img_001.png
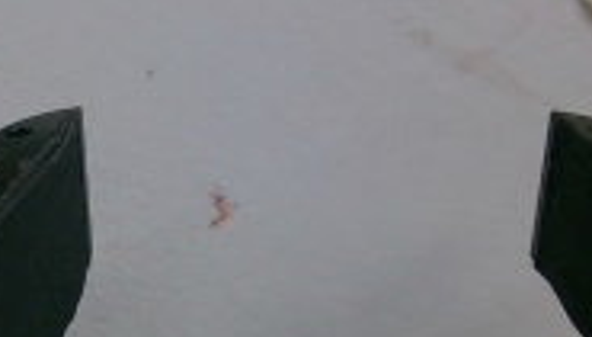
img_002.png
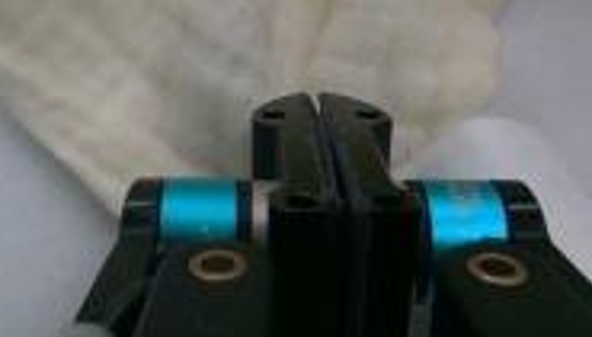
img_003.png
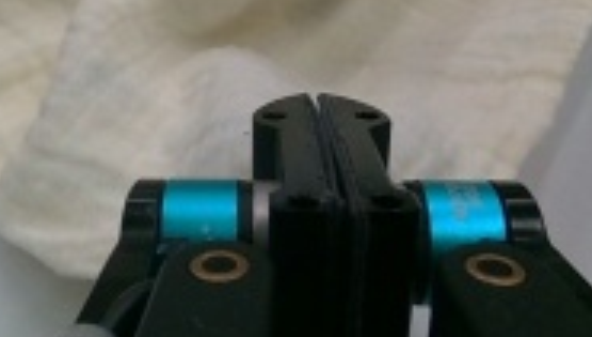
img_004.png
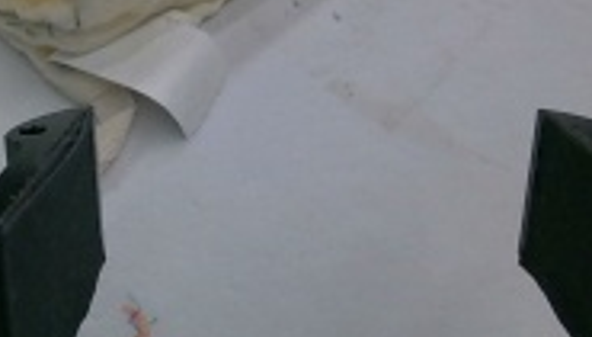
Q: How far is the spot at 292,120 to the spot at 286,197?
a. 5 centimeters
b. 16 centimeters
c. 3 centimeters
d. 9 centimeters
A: c. 3 centimeters
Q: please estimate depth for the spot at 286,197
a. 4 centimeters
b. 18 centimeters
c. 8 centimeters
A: b. 18 centimeters
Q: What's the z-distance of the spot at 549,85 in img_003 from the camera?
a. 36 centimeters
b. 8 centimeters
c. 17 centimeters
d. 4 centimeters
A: c. 17 centimeters
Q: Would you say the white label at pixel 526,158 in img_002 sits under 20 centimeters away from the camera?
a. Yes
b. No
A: a. Yes
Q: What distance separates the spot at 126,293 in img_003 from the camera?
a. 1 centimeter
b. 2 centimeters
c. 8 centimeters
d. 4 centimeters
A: c. 8 centimeters
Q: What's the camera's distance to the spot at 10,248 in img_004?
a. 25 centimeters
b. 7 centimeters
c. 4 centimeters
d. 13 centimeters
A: b. 7 centimeters
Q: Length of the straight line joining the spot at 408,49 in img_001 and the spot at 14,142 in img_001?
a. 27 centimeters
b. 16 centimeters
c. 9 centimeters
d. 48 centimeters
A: b. 16 centimeters
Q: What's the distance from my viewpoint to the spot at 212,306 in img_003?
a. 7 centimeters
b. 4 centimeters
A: a. 7 centimeters
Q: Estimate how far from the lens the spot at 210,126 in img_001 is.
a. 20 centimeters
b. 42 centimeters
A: a. 20 centimeters
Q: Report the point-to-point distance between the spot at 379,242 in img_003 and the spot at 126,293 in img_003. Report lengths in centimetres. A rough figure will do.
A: 3 centimeters
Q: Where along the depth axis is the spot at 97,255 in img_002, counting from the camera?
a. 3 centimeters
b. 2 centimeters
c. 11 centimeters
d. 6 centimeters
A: c. 11 centimeters
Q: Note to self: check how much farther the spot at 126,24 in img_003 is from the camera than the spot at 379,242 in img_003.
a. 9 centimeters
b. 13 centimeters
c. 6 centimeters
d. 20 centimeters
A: a. 9 centimeters
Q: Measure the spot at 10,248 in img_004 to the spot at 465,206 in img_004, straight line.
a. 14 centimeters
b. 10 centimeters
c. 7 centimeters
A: a. 14 centimeters
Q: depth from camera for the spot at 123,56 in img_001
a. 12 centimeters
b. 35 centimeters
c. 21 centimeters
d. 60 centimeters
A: c. 21 centimeters
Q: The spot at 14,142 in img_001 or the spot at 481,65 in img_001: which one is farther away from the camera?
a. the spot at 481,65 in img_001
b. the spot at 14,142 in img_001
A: a. the spot at 481,65 in img_001
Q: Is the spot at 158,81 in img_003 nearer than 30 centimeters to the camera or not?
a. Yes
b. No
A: a. Yes
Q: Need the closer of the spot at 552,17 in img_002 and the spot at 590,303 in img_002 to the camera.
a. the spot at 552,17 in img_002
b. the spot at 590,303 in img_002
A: b. the spot at 590,303 in img_002
